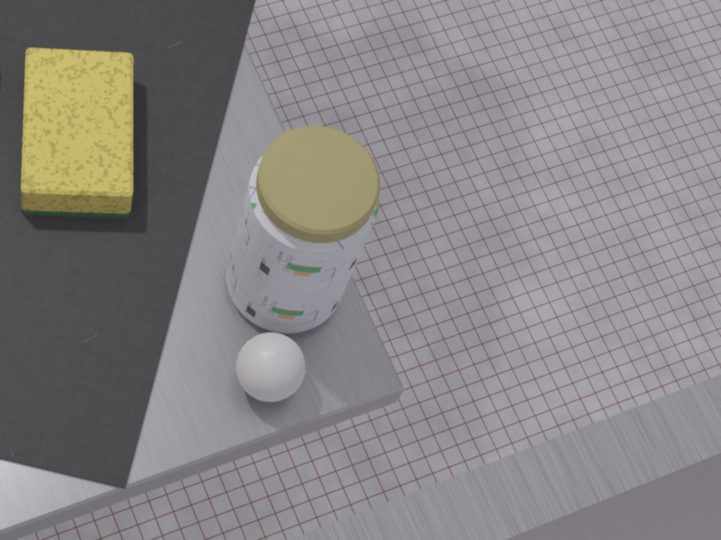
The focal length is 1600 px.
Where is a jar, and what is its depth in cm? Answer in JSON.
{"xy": [302, 228], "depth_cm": 89.6}
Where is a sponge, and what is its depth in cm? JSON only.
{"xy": [77, 133], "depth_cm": 101.7}
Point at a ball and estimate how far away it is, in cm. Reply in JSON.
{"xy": [270, 367], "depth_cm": 96.9}
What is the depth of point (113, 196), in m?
1.006
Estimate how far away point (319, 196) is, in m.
0.905
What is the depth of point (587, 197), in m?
2.083
